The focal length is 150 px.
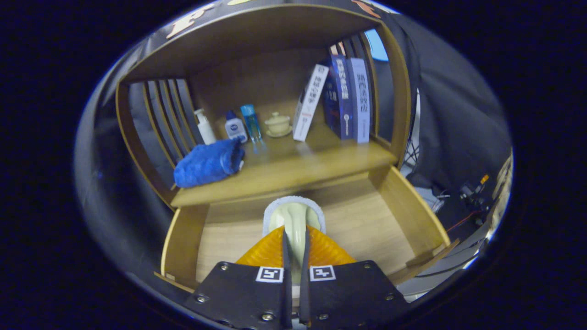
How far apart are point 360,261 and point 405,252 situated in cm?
10.5

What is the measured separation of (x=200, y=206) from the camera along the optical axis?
13.59 inches

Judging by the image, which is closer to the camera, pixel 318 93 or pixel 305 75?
pixel 318 93

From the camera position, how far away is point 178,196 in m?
0.276

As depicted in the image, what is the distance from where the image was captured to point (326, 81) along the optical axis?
0.341 meters

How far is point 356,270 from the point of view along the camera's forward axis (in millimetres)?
60

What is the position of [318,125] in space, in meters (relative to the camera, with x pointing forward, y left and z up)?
(0.517, -0.078, 0.191)

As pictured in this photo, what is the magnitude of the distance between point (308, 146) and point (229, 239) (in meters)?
0.336

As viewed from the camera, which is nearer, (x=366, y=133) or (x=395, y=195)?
(x=395, y=195)

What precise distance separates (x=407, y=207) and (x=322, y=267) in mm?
269

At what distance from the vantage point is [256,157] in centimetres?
37.9

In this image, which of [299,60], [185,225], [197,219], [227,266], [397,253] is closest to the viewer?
[227,266]

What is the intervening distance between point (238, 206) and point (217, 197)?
12.8cm

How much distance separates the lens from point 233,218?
13.88 inches

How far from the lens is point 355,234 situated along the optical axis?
27.5 centimetres

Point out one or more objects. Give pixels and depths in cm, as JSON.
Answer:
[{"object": "rolled blue towel", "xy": [209, 162], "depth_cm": 28.6}, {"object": "brush", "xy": [294, 215], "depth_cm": 14.6}, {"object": "wooden drawer", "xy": [406, 206], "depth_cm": 24.0}, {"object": "small white-and-blue bottle", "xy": [235, 128], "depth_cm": 44.6}, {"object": "saucer", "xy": [279, 135], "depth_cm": 45.0}, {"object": "white pump bottle", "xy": [204, 127], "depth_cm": 40.4}]

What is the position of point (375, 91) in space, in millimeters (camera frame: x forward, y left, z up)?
(264, -180, 210)

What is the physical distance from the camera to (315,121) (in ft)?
1.771
